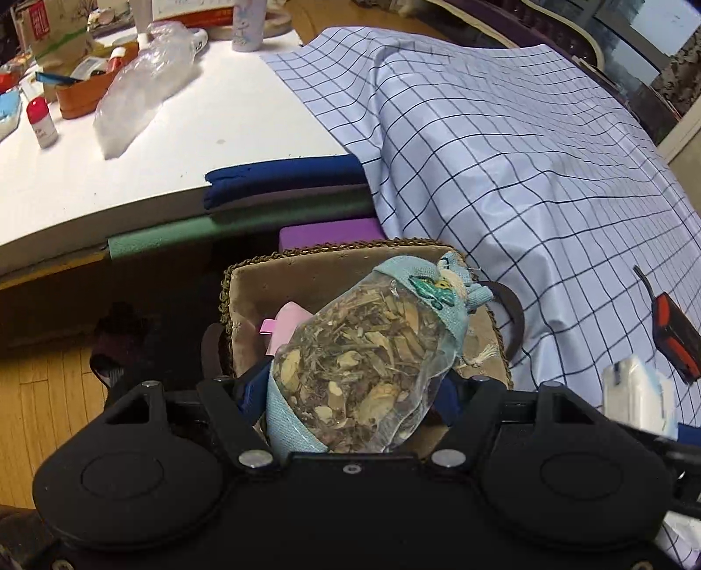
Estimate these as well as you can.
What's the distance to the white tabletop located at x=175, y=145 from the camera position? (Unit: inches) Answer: I'd say 13.5 in.
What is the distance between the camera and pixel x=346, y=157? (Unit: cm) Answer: Estimated at 37.6 cm.
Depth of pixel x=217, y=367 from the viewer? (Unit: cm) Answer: Somewhere near 19.2 cm.
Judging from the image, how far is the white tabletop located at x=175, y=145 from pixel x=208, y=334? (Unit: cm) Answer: About 28.0 cm apart.
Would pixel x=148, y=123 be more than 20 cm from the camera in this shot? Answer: Yes.
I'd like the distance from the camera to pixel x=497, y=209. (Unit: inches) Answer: Around 11.8 in.
